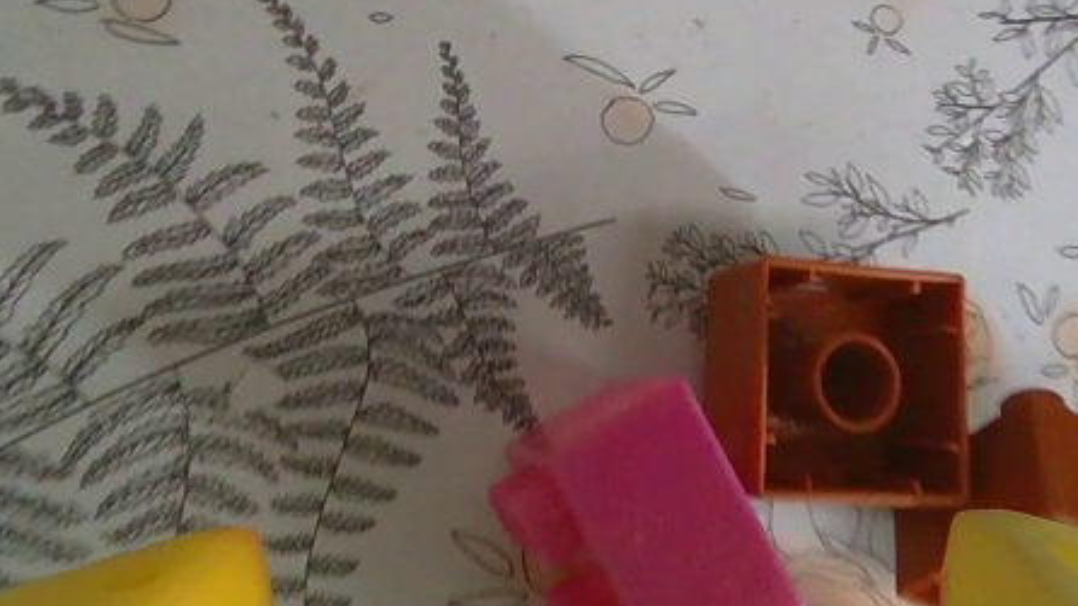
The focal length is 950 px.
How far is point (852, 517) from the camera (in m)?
0.147
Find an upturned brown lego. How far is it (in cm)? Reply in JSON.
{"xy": [839, 380], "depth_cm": 13.6}
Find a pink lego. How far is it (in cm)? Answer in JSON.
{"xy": [646, 534], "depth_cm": 10.6}
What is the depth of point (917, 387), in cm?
13.6
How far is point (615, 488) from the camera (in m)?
0.106
